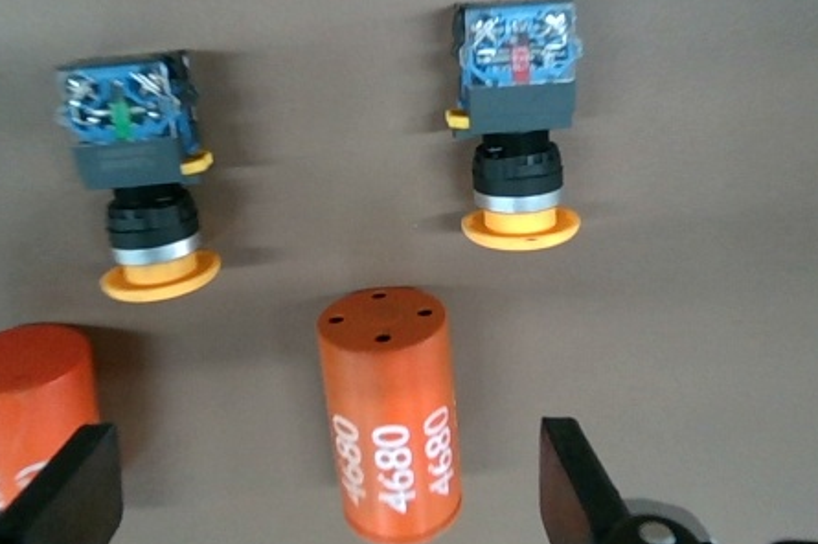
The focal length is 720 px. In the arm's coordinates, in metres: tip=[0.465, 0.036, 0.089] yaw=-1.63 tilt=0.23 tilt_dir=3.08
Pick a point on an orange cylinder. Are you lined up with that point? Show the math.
Orange cylinder: at (383, 339)
Spot straight below the gripper: (349, 250)
Gap right in the picture ≈ 0.011 m
Gap up in the picture ≈ -0.018 m
Picture right, in the arm's axes = (cos(yaw), sin(yaw)) = (cos(-1.63), sin(-1.63)) = (-0.059, -0.998)
Picture up, in the arm's axes = (-sin(yaw), cos(yaw)) = (0.998, -0.059)
Move = gap right * picture right + gap up * picture up = 0.011 * (-0.059, -0.998) + (-0.018) * (0.998, -0.059) = (-0.019, -0.010) m
Target = tip + move = (0.465, 0.036) + (-0.019, -0.010) = (0.446, 0.026) m
Distance to move = sqrt((-0.019)^2 + (-0.010)^2) = 0.021 m
Lined up (within 0.02 m)? 0.021 >= 0.02, so no
